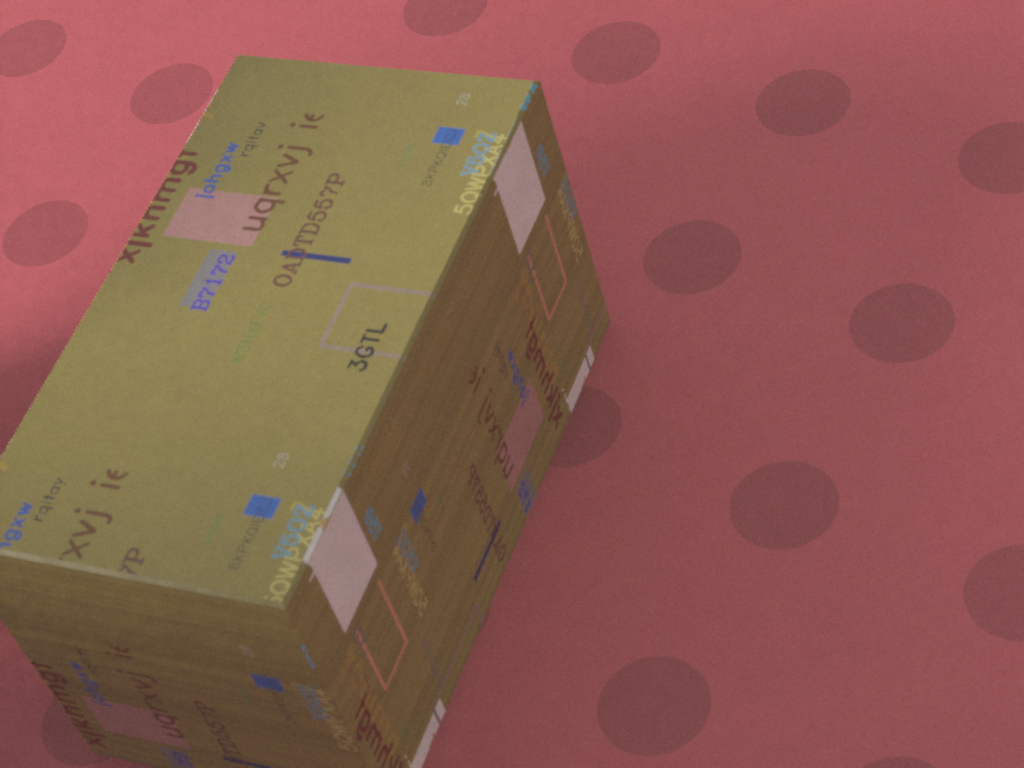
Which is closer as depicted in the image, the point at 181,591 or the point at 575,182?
the point at 181,591

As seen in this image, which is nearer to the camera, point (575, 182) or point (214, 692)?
point (214, 692)

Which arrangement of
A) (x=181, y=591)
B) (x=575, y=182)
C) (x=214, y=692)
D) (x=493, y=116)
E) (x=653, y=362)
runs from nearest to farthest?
1. (x=181, y=591)
2. (x=214, y=692)
3. (x=493, y=116)
4. (x=653, y=362)
5. (x=575, y=182)

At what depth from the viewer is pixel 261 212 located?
44.6 centimetres

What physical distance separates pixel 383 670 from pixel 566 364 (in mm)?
92

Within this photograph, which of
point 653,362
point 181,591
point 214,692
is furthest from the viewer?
point 653,362

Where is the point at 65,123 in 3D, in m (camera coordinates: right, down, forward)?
(-0.114, -0.066, 0.593)

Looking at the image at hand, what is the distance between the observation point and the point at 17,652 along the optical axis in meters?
0.48

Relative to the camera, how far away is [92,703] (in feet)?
1.46

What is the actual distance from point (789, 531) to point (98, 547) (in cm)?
14.0

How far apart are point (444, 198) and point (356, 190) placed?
0.061 ft

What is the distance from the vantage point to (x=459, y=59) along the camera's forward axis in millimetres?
574

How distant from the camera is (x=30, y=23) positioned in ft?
2.04

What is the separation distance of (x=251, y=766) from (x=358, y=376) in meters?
0.08

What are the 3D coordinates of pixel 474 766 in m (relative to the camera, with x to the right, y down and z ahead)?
(-0.007, 0.073, 0.442)

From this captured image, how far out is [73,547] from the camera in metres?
0.40

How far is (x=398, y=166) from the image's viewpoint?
44.5 centimetres

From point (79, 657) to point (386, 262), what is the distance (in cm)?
9.2

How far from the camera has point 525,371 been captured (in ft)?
1.53

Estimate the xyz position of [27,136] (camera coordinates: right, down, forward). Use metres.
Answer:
(-0.124, -0.063, 0.593)

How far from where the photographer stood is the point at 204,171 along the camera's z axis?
1.500 ft

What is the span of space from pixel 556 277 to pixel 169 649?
0.12m
